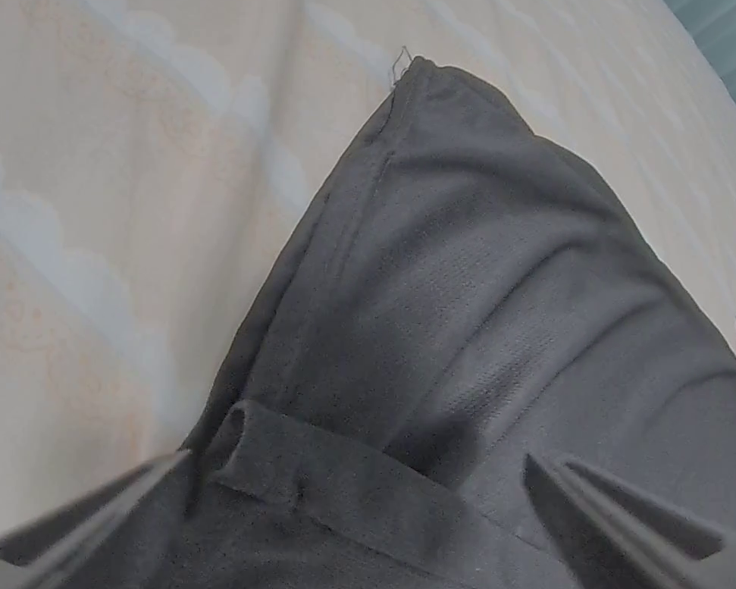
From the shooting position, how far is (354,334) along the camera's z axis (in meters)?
0.12

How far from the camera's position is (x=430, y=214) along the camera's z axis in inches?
5.60

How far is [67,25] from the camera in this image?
10.1 cm

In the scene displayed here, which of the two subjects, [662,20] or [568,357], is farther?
[662,20]

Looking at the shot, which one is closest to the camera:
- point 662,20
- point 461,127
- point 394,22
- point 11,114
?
point 11,114

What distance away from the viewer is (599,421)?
164 mm

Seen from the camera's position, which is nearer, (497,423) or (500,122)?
(497,423)

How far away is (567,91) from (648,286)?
140 millimetres

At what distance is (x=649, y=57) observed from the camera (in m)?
0.38

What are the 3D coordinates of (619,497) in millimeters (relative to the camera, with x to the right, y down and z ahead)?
(51, 42, 68)

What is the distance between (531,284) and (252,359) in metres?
0.11

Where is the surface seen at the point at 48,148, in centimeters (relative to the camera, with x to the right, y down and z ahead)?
(-9.6, -4.3, 9.3)

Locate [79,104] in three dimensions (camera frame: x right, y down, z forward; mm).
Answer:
(-92, -60, 99)

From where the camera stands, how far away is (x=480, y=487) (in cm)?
12.7

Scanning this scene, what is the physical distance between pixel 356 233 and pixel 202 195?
0.05 m

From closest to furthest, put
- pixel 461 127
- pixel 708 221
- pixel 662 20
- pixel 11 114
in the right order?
pixel 11 114
pixel 461 127
pixel 708 221
pixel 662 20

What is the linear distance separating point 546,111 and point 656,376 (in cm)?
16.8

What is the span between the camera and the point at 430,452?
121mm

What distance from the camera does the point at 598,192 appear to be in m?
0.18

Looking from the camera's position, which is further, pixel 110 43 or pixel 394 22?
pixel 394 22

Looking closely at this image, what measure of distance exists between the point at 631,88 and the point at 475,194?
301mm

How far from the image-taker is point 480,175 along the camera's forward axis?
0.15 metres

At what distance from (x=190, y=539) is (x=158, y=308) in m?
0.06
